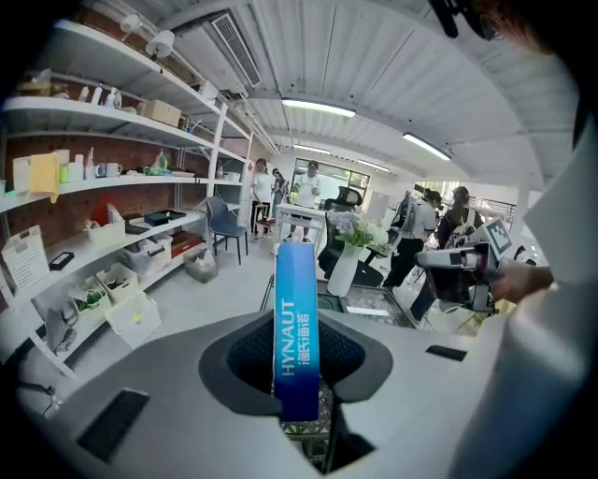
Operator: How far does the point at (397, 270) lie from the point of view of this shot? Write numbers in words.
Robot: one hundred fifty-eight centimetres
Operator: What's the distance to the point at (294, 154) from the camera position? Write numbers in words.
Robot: four hundred seventy-two centimetres
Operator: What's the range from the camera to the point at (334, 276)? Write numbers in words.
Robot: fifty-six centimetres
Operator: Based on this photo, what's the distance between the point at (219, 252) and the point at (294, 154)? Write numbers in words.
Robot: four hundred forty-seven centimetres
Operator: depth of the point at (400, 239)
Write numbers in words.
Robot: one hundred forty-six centimetres
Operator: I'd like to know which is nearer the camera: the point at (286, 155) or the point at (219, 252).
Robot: the point at (219, 252)
